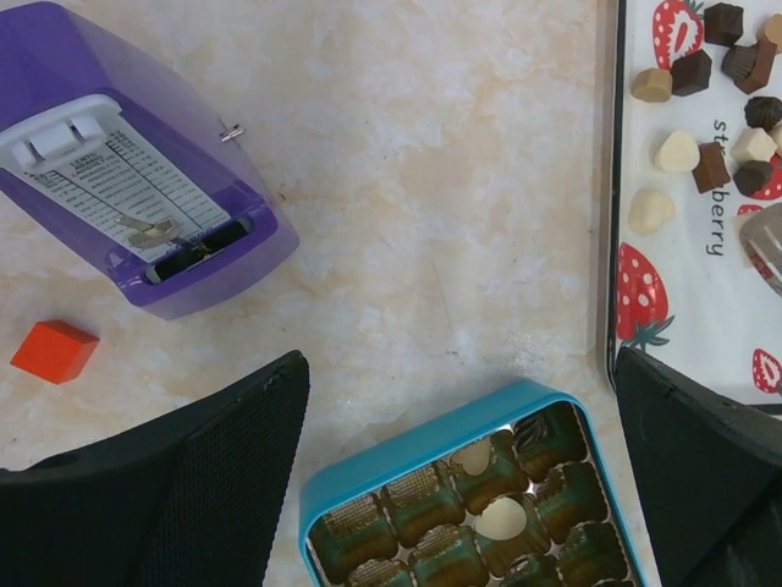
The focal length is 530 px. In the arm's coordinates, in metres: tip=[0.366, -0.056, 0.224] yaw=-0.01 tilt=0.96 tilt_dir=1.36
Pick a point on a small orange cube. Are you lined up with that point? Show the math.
Small orange cube: pixel (55, 351)
Spot straight below the gripper: (373, 342)
Error right in the picture ≈ -0.169 m
Error up in the picture ≈ -0.004 m
Picture right, in the arm's axes = (cos(yaw), sin(yaw)) = (cos(-0.01), sin(-0.01)) = (1.000, -0.010)
Picture up, in the arm's axes = (-sin(yaw), cos(yaw)) = (0.010, 1.000)
Move = error right * picture right + error up * picture up = -0.169 * (1.000, -0.010) + (-0.004) * (0.010, 1.000) = (-0.169, -0.002) m
New position = tip + move = (0.366, -0.056) + (-0.169, -0.002) = (0.197, -0.058) m
Length of the move = sqrt((-0.169)^2 + (-0.002)^2) = 0.169 m
Lined up (within 0.02 m)? 0.169 >= 0.02, so no
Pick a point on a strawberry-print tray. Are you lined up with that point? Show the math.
Strawberry-print tray: pixel (695, 311)
Spot straight below the gripper: (373, 342)
Error right in the picture ≈ 0.249 m
Error up in the picture ≈ 0.023 m
Picture right, in the arm's axes = (cos(yaw), sin(yaw)) = (cos(-0.01), sin(-0.01)) = (1.000, -0.010)
Picture up, in the arm's axes = (-sin(yaw), cos(yaw)) = (0.010, 1.000)
Move = error right * picture right + error up * picture up = 0.249 * (1.000, -0.010) + 0.023 * (0.010, 1.000) = (0.249, 0.021) m
New position = tip + move = (0.366, -0.056) + (0.249, 0.021) = (0.615, -0.035) m
Length of the move = sqrt(0.249^2 + 0.021^2) = 0.250 m
Lined up (within 0.02 m)? 0.250 >= 0.02, so no
